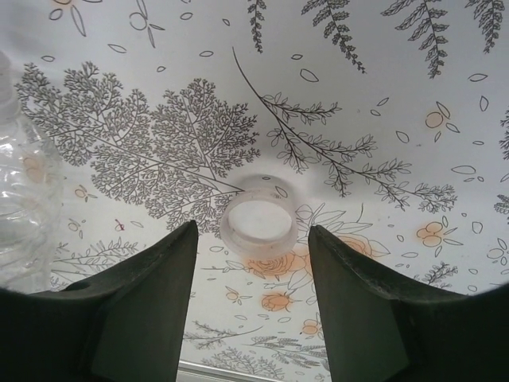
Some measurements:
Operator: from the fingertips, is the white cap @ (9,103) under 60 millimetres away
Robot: no
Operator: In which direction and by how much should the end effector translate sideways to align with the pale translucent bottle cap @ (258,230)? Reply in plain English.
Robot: To line the gripper up with the pale translucent bottle cap @ (258,230), it needs to move 3 millimetres to the right.
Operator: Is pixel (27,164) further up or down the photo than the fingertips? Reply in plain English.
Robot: Pixel (27,164) is further up in the photo.
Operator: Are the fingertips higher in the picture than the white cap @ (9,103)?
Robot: No.
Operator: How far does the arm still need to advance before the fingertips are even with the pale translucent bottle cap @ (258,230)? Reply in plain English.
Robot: Along the tool axis, the pale translucent bottle cap @ (258,230) sits beyond the tool tip by 16 millimetres.
